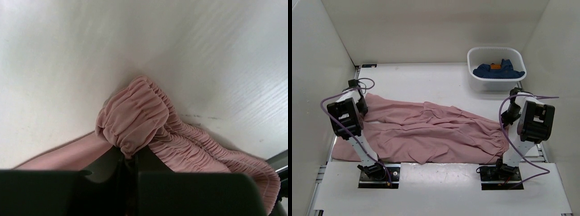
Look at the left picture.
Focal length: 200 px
Q1. Given 6 centimetres, is the stretchy waistband seen at (136, 115) nearer the camera than that? (yes/no)
A1. No.

Q2. Find the depth of the spot at pixel (11, 55).
A2. 9.3 centimetres, roughly.

Q3. Give me the depth of the spot at pixel (284, 71).
A3. Estimated at 12.3 centimetres.

Q4. Tell me the distance between the camera and the spot at pixel (77, 128).
A4. Roughly 13.7 centimetres.

Q5. distance the stretchy waistband seen at (136, 115) and the spot at pixel (77, 128)
A5. Looks like 4.8 centimetres.

Q6. what is distance between the spot at pixel (11, 55) and the spot at pixel (118, 1)
A6. Somewhere around 5.6 centimetres.

Q7. What's the camera depth reading for the spot at pixel (279, 71)?
A7. That's 12.3 centimetres.

Q8. Camera-to-spot at pixel (118, 1) range?
A8. 8.3 centimetres or so.

